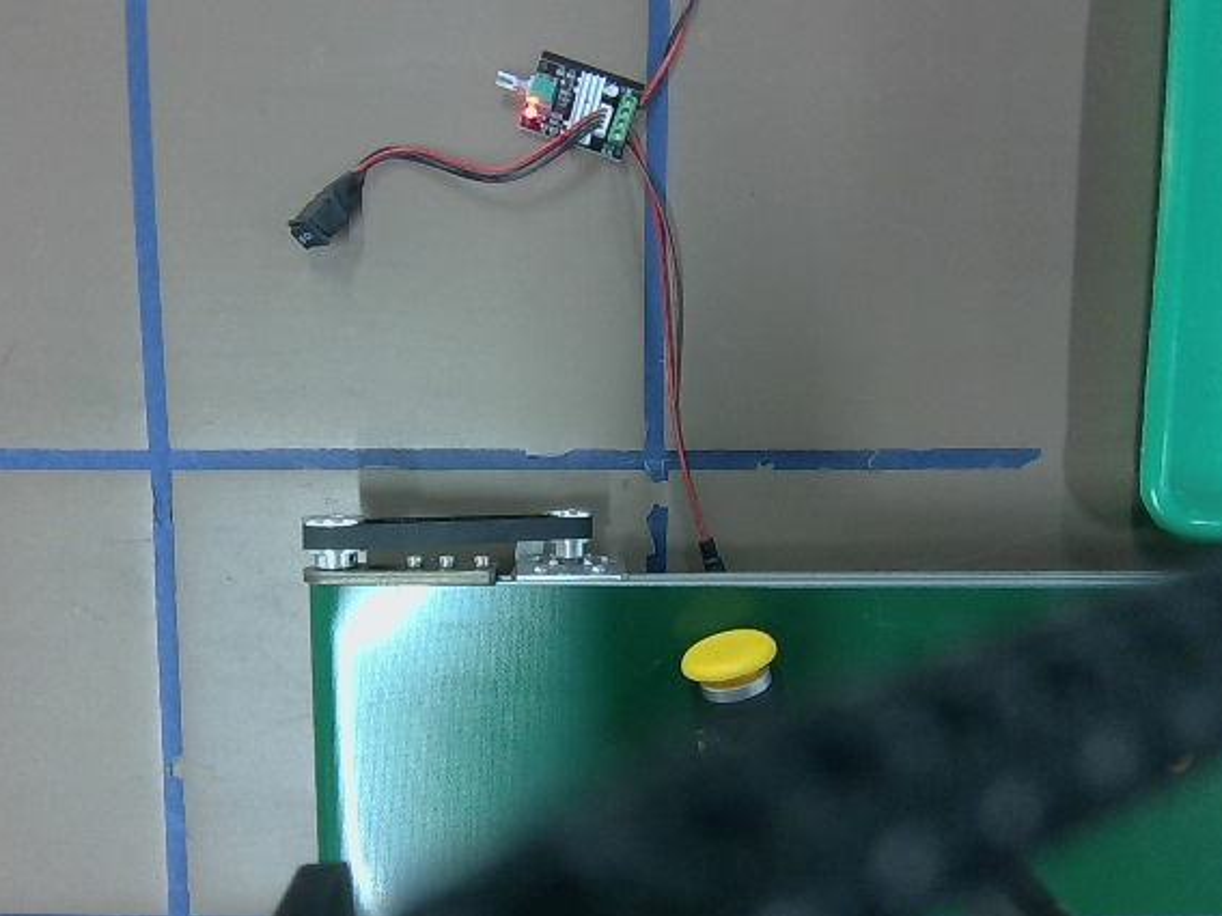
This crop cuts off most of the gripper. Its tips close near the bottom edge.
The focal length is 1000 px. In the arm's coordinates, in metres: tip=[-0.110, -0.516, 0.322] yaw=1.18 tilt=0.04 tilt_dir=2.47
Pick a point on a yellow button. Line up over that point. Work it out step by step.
Yellow button: at (733, 658)
Spot straight below the gripper: (599, 610)
Error right in the picture ≈ 0.056 m
Error up in the picture ≈ -0.019 m
Picture right, in the arm's axes = (cos(yaw), sin(yaw)) = (cos(1.18), sin(1.18)) = (0.381, 0.925)
Picture up, in the arm's axes = (-sin(yaw), cos(yaw)) = (-0.925, 0.381)
Move = error right × picture right + error up × picture up = 0.056 × (0.381, 0.925) + (-0.019) × (-0.925, 0.381) = (0.039, 0.045) m
Goal = tip + move = (-0.110, -0.516) + (0.039, 0.045) = (-0.071, -0.471) m
Distance to move = √(0.039² + 0.045²) = 0.060 m
Lined up before the move (within 0.02 m)? 0.060 ≥ 0.02, so no
